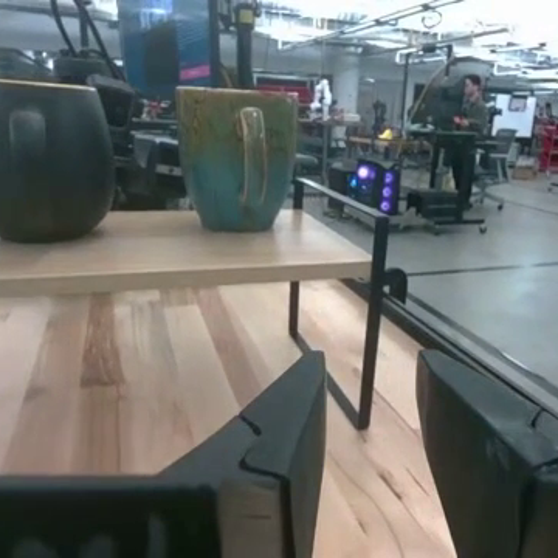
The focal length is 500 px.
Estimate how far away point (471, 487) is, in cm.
7.5
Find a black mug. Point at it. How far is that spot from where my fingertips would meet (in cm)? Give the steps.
Where the fingertips would meet: pixel (370, 366), depth ~ 10.9 cm
Black mug: pixel (30, 137), depth ~ 31.3 cm
Ahead = object depth - fingertip depth = 31.3 - 10.9 = 20.4 cm
Right of the fingertips ~ -19.4 cm
Down from the fingertips ~ -10.9 cm
Distance = sqrt(ahead**2 + right**2 + down**2) = sqrt(20.4**2 + (-19.4)**2 + (-10.9)**2) = 30.2 cm
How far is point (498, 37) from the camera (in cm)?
467.3
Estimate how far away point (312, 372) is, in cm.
9.2
